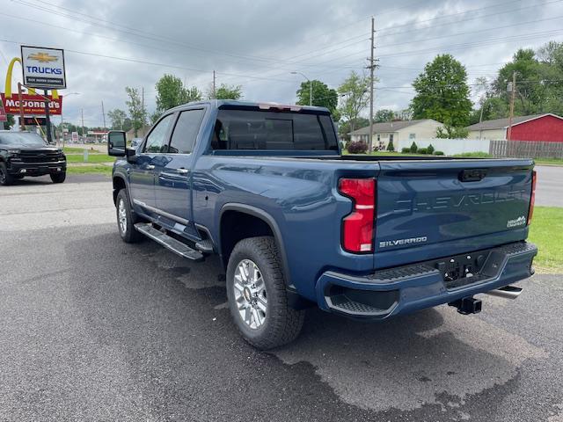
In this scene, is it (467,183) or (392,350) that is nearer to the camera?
(467,183)

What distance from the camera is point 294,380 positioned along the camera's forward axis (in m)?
2.91

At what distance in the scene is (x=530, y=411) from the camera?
2566 mm

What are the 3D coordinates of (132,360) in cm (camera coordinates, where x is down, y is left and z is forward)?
(112, 112, 313)

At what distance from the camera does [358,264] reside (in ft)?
8.03

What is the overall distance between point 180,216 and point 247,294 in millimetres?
1513

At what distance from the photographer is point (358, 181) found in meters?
2.41

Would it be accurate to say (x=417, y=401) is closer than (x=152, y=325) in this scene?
Yes

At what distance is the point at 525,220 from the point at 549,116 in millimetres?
54882

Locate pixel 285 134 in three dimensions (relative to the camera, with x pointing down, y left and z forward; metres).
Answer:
(-0.87, -0.04, 4.75)

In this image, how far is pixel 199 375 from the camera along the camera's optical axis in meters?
2.95

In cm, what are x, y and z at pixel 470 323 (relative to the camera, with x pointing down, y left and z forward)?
(104, -174, 387)

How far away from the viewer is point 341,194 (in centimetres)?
246

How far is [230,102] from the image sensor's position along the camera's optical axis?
4.29 meters

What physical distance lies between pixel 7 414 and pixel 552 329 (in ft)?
13.9

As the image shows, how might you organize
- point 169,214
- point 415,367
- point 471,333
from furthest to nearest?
point 169,214 > point 471,333 > point 415,367

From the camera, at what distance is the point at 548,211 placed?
928cm

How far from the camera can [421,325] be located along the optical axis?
12.4 ft

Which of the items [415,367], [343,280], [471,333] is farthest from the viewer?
[471,333]

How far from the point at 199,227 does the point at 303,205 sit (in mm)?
1741

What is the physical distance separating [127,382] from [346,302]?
159 centimetres

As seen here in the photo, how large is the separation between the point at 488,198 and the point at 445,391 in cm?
137

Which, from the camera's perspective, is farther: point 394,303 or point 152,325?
point 152,325
